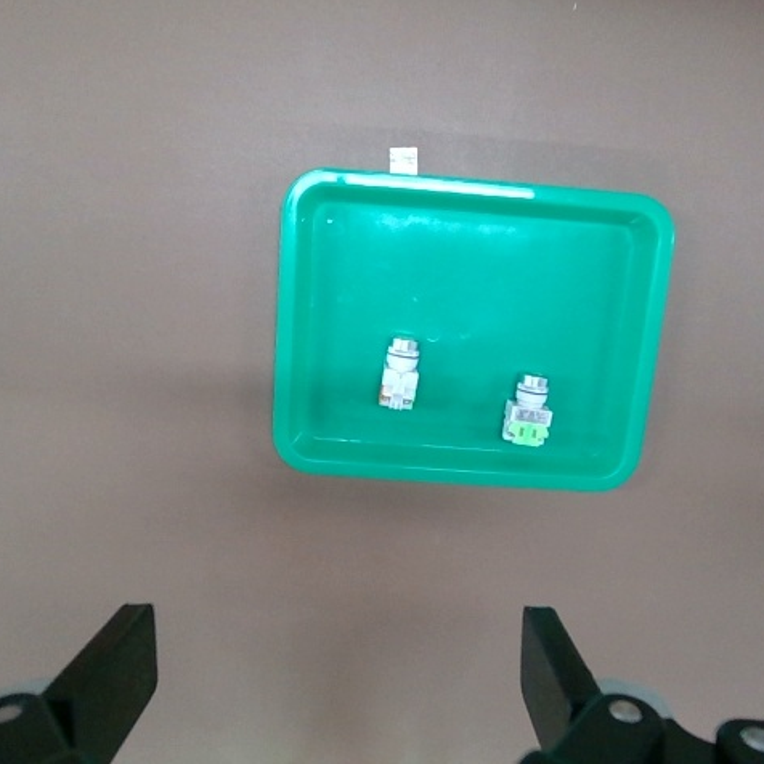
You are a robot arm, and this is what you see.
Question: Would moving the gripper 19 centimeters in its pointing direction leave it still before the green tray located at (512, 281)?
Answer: yes

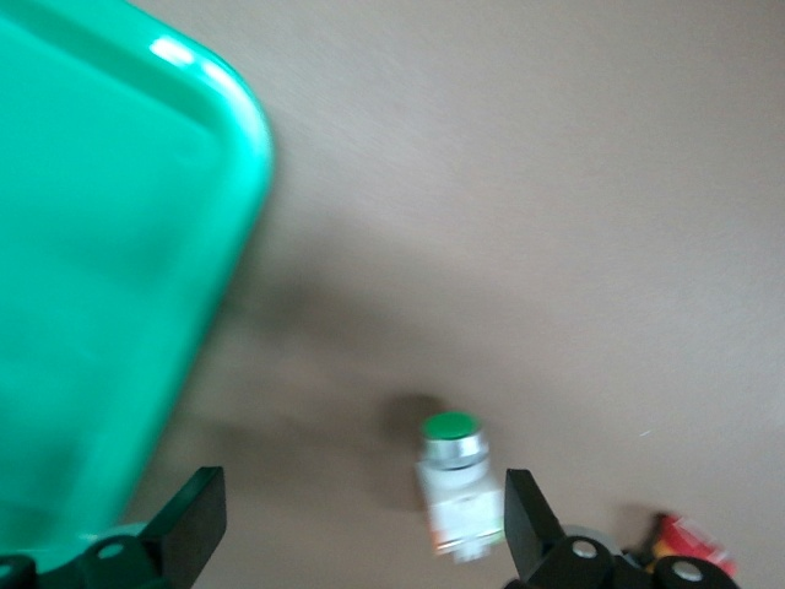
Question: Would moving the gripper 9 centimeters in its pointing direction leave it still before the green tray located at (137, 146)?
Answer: no

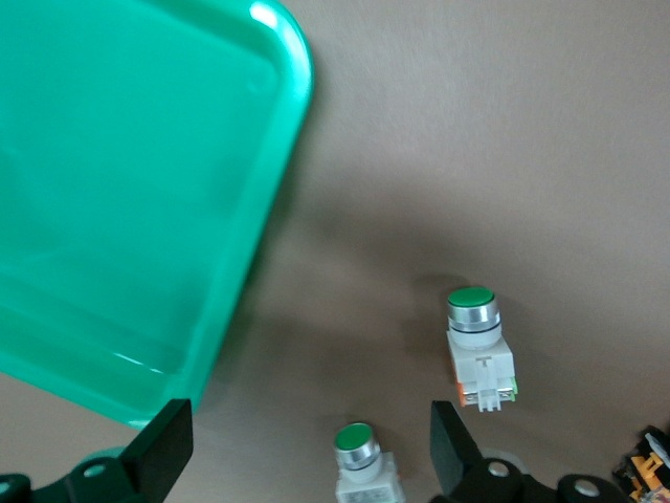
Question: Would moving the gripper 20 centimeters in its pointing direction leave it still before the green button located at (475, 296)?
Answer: no

